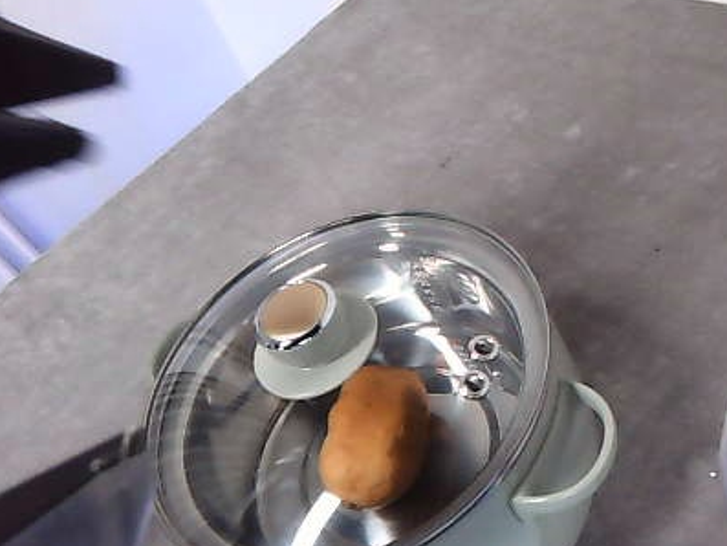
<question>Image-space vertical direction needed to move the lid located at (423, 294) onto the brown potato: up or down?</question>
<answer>Down</answer>
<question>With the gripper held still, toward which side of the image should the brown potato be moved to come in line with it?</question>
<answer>Right</answer>
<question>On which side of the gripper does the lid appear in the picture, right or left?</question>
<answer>Left</answer>
